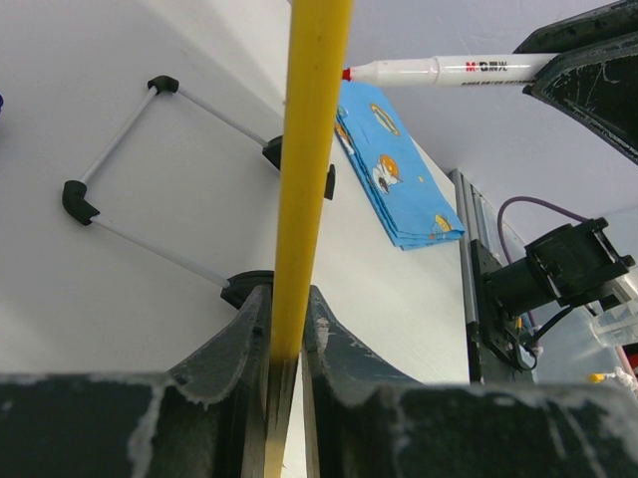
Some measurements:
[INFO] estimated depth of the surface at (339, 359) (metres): 0.085
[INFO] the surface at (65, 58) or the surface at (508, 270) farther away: surface at (508, 270)
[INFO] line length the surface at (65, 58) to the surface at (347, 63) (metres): 0.543
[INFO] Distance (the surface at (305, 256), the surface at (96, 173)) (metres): 0.213
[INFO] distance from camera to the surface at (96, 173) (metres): 0.241
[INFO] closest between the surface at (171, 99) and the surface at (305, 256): surface at (305, 256)
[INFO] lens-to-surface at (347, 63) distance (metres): 0.734
